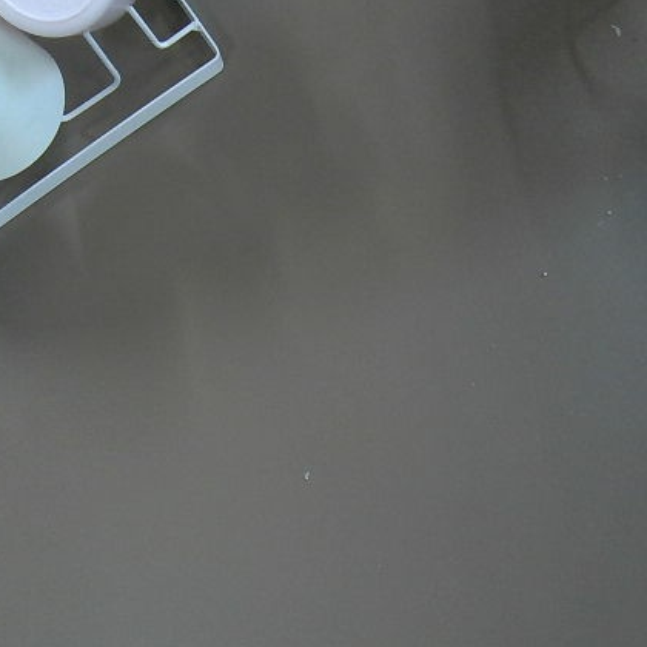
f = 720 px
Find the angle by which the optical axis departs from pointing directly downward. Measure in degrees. 8
